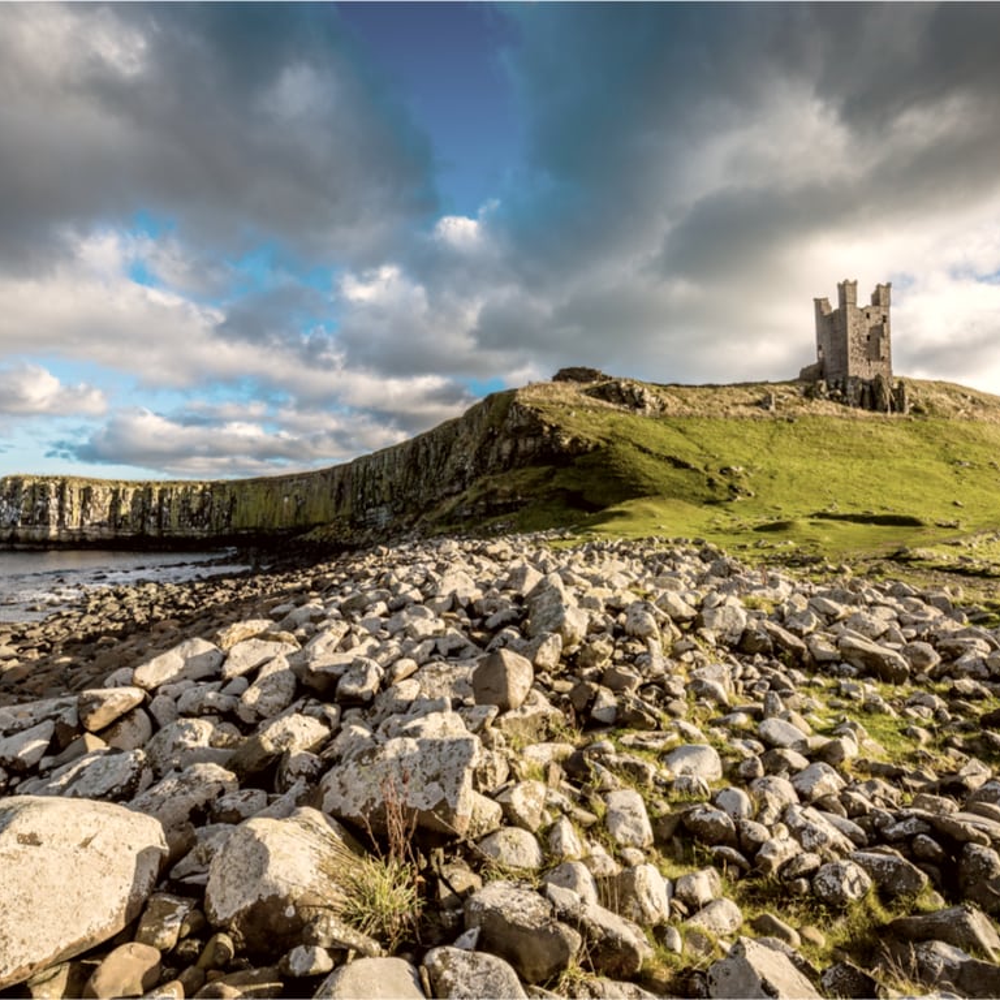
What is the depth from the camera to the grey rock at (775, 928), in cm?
417.2
